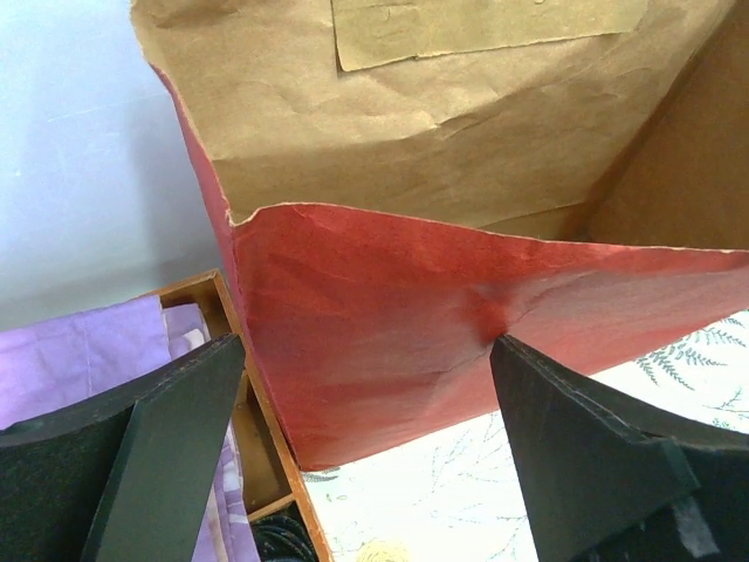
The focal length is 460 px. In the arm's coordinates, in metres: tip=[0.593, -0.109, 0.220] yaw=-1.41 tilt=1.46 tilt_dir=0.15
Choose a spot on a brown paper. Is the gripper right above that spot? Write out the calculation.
Brown paper: at (378, 34)
Spot straight below the gripper: (365, 344)
Offset right in the image ≈ 0.002 m
Offset up in the image ≈ 0.133 m
Image right, in the arm's axes = (cos(yaw), sin(yaw)) = (cos(-1.41), sin(-1.41)) = (0.160, -0.987)
Image up, in the arm's axes = (-sin(yaw), cos(yaw)) = (0.987, 0.160)
Move = offset right × image right + offset up × image up = 0.002 × (0.160, -0.987) + 0.133 × (0.987, 0.160) = (0.132, 0.019) m
Target = tip + move = (0.593, -0.109) + (0.132, 0.019) = (0.725, -0.090) m
Length of the move = √(0.132² + 0.019²) = 0.133 m
Lined up (within 0.02 m)? 0.133 ≥ 0.02, so no
